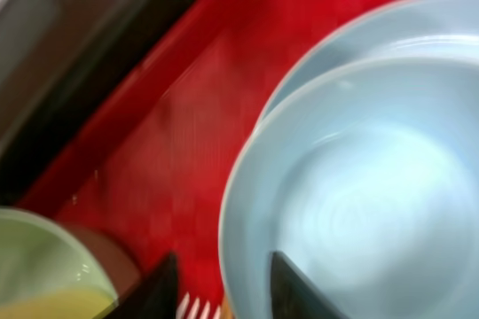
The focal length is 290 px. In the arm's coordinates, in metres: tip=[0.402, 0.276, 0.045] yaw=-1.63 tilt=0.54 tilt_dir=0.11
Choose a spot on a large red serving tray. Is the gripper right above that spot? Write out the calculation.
Large red serving tray: at (132, 182)
Going straight down, the gripper lands at: (233, 239)
Offset right in the image ≈ -0.055 m
Offset up in the image ≈ 0.028 m
Image right, in the arm's axes = (cos(yaw), sin(yaw)) = (cos(-1.63), sin(-1.63)) = (-0.059, -0.998)
Image up, in the arm's axes = (-sin(yaw), cos(yaw)) = (0.998, -0.059)
Move = offset right · image right + offset up · image up = -0.055 · (-0.059, -0.998) + 0.028 · (0.998, -0.059) = (0.031, 0.053) m
Goal = tip + move = (0.402, 0.276) + (0.031, 0.053) = (0.433, 0.329) m
Length of the move = √(0.031² + 0.053²) = 0.061 m
Lined up (within 0.02 m)? 0.061 ≥ 0.02, so no
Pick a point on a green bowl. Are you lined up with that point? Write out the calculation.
Green bowl: at (14, 258)
Going straight down, the gripper lands at: (233, 239)
Offset right in the image ≈ -0.118 m
Offset up in the image ≈ -0.013 m
Image right, in the arm's axes = (cos(yaw), sin(yaw)) = (cos(-1.63), sin(-1.63)) = (-0.059, -0.998)
Image up, in the arm's axes = (-sin(yaw), cos(yaw)) = (0.998, -0.059)
Move = offset right · image right + offset up · image up = -0.118 · (-0.059, -0.998) + (-0.013) · (0.998, -0.059) = (-0.006, 0.119) m
Goal = tip + move = (0.402, 0.276) + (-0.006, 0.119) = (0.396, 0.395) m
Length of the move = √((-0.006)² + 0.119²) = 0.119 m
Lined up (within 0.02 m)? 0.119 ≥ 0.02, so no
